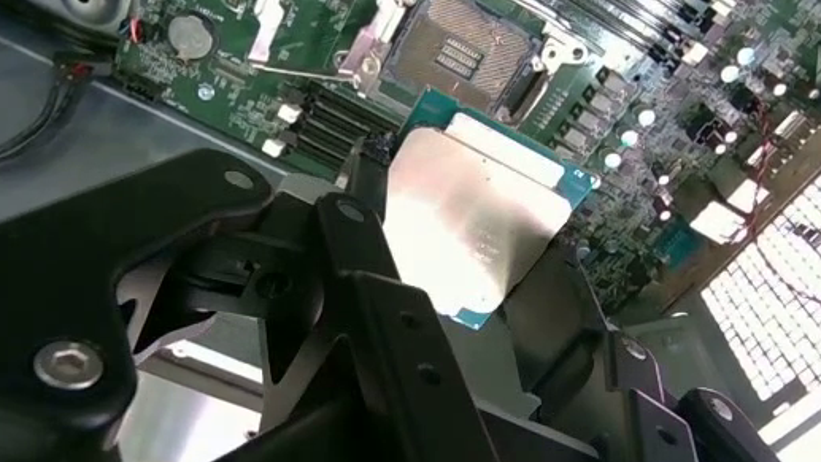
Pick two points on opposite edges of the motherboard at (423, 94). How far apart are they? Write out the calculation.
Physical span ~ 32.1 cm
Endpoints: (145, 94), (818, 94)
Span in pixels = 818 - 145 = 673 px
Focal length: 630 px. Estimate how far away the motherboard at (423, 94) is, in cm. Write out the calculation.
Distance = focal length * physical span / span in pixels = 630 * 32.1 / 673 = 30.0 cm
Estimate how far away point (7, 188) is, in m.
0.222
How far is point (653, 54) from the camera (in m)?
0.288
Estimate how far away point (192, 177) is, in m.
0.100
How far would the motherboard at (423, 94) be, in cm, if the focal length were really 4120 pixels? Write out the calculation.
Distance = focal length * physical span / span in pixels = 4120 * 32.1 / 673 = 196.5 cm
